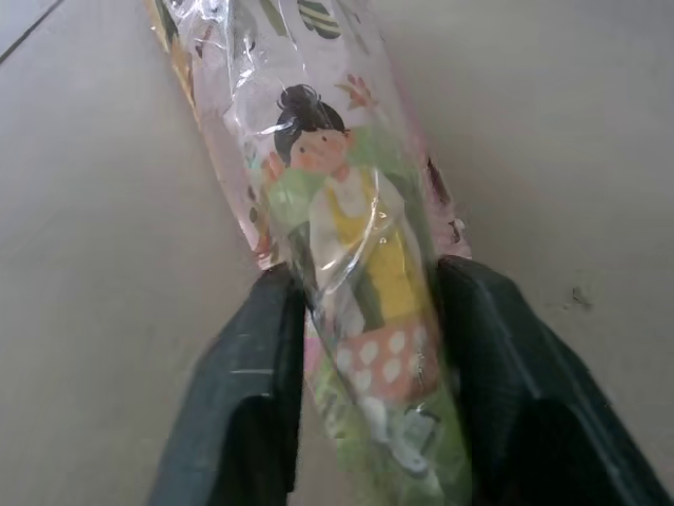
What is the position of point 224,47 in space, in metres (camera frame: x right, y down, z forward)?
(-0.027, -0.050, 0.100)

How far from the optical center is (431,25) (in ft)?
0.537

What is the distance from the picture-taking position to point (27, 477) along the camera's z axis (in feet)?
0.311

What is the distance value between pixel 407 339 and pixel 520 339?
0.059 feet

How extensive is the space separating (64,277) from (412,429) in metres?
0.101

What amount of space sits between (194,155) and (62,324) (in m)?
0.060

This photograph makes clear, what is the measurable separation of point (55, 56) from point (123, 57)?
0.023m

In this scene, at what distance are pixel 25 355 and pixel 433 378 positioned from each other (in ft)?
0.335

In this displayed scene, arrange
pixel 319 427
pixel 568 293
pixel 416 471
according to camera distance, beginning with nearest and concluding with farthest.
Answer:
pixel 416 471 → pixel 319 427 → pixel 568 293

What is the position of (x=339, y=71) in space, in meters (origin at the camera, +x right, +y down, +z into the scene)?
(0.001, -0.041, 0.092)

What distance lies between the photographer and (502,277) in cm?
7.8

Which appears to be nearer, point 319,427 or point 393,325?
point 393,325

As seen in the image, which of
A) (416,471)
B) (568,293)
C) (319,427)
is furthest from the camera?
(568,293)

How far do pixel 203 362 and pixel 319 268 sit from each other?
0.026 meters

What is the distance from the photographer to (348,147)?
0.083 m

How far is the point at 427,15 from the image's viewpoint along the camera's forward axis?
16.6 centimetres

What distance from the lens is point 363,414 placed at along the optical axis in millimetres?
73

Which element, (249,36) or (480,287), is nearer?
(480,287)

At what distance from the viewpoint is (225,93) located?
0.329 feet

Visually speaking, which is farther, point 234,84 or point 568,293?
point 568,293

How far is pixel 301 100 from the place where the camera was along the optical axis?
8.8 centimetres

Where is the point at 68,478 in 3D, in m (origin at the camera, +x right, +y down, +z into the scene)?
(-0.062, 0.052, 0.095)

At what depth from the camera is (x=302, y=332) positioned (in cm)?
7.9
